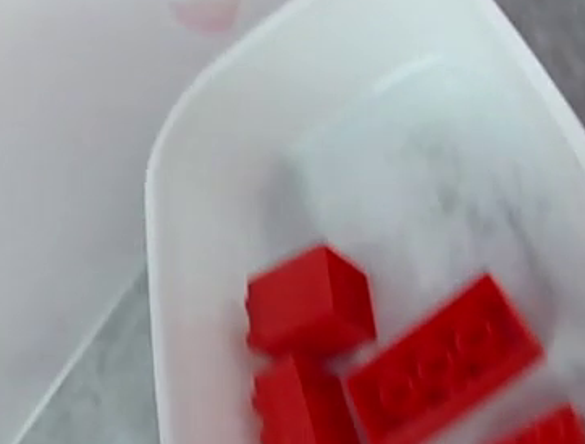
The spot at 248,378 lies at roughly 10.3 inches from the camera.
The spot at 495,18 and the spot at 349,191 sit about 4.6 inches from each other.
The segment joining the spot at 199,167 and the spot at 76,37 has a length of 5.6 inches.
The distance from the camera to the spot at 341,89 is 12.6 inches.
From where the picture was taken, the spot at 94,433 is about 13.6 inches away.
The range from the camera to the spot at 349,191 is 12.0 inches.
